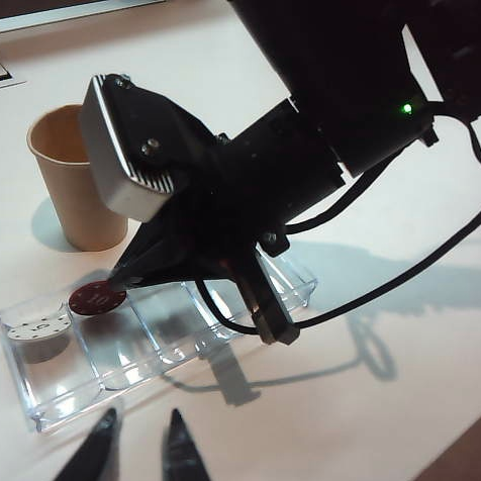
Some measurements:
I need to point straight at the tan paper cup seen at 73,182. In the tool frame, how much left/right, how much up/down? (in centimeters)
Left 6.8 centimeters and down 3.2 centimeters.

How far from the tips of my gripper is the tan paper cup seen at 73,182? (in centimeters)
23.1 centimeters.

